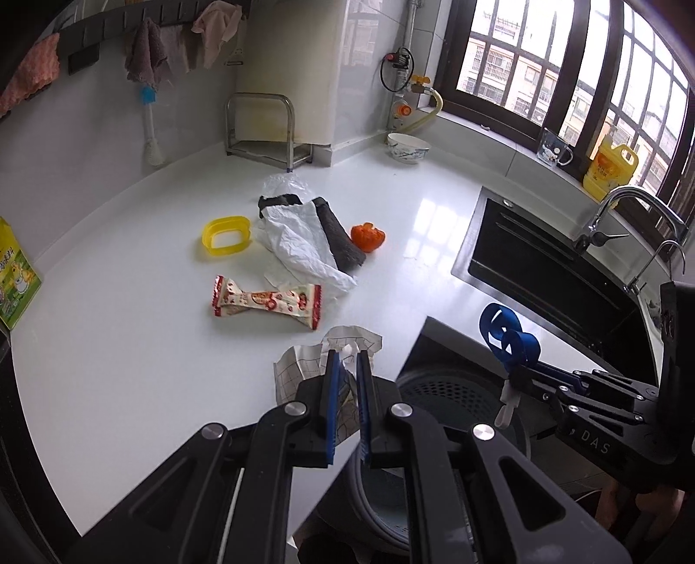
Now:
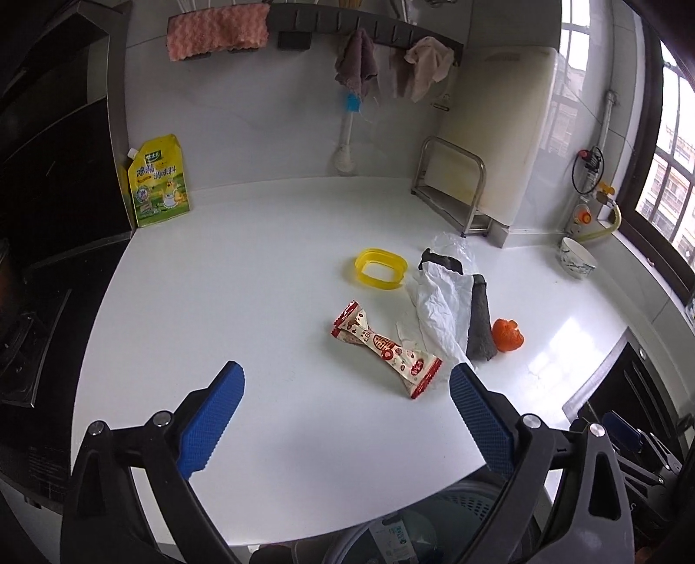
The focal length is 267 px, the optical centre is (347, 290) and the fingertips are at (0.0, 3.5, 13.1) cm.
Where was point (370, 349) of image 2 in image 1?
[254, 308]
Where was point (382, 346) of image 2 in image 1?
[262, 300]
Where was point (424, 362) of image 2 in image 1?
[306, 294]
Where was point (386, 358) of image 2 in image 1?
[271, 308]
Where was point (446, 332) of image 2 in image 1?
[311, 259]
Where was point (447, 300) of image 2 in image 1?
[298, 232]
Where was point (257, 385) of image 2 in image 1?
[184, 392]
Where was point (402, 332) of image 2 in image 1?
[274, 280]
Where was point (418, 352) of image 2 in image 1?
[296, 288]
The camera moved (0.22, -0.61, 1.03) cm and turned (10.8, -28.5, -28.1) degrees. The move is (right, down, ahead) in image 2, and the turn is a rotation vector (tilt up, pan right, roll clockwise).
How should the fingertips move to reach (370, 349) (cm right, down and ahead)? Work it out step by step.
In image 1: (254, 308)
Lens distortion: small
Without the rotation = (254, 308) rotated by (-10.8, 28.5, 28.1) degrees = (376, 343)
Parallax in x = 376 − 370 = 6 px, too small to triangulate
Depth ≈ 28.9 cm
Right of the camera = (x − centre x) × depth / focal length = (370 − 347) × 28.9 / 267 = 2.5 cm
Down from the camera = (y − centre y) × depth / focal length = (349 − 290) × 28.9 / 267 = 6.4 cm
Offset = (right, down, depth) − fingertips = (2.5, 6.4, 28.9) − (0.0, 3.5, 13.1) = (2.5, 2.9, 15.8) cm
Between the fingers? no
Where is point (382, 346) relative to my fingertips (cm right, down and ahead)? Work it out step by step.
In image 1: (262, 300)
Lens distortion: small
Without the rotation = (262, 300) rotated by (-10.8, 28.5, 28.1) degrees = (386, 340)
Parallax in y = 340 − 346 = -6 px, too small to triangulate
Depth ≈ 25.2 cm
Right of the camera = (x − centre x) × depth / focal length = (382 − 347) × 25.2 / 267 = 3.3 cm
Down from the camera = (y − centre y) × depth / focal length = (346 − 290) × 25.2 / 267 = 5.3 cm
Offset = (right, down, depth) − fingertips = (3.3, 5.3, 25.2) − (0.0, 3.5, 13.1) = (3.3, 1.8, 12.1) cm
Between the fingers? no
